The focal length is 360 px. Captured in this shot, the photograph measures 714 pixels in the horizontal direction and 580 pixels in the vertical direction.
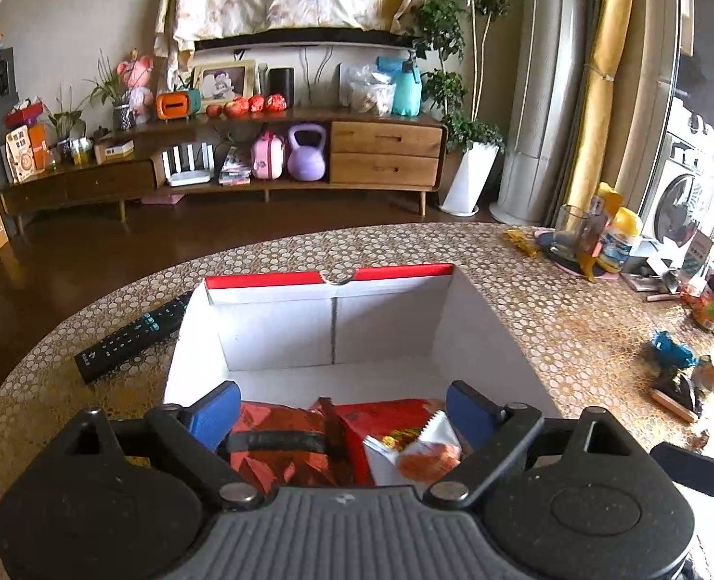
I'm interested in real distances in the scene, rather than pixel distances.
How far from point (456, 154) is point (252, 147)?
908 millimetres

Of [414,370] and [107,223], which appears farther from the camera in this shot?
[107,223]

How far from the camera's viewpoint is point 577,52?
112.6cm

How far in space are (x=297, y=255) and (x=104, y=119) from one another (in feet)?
5.927

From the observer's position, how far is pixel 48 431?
22.6 centimetres

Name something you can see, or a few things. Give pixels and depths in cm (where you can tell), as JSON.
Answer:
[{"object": "wooden TV cabinet", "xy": [300, 185], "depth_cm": 154.5}, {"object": "table", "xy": [564, 316], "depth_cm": 41.5}, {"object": "snack packets", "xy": [291, 441], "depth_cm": 21.7}, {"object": "red-and-white box", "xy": [329, 282]}]

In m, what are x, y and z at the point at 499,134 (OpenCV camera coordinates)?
(0.670, -0.734, 1.500)

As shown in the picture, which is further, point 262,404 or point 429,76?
point 429,76

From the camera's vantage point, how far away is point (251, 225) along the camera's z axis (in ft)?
4.949

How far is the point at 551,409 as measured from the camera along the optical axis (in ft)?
0.584

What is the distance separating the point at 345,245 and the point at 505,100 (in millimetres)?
1510

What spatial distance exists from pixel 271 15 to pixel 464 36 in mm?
865

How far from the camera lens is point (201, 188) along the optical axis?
60.00 inches

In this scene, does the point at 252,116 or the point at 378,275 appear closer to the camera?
the point at 378,275

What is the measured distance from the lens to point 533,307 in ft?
1.399

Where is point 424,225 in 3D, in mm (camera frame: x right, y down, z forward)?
(111, -107, 583)

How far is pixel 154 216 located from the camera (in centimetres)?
157.1

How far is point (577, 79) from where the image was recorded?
120.3 centimetres
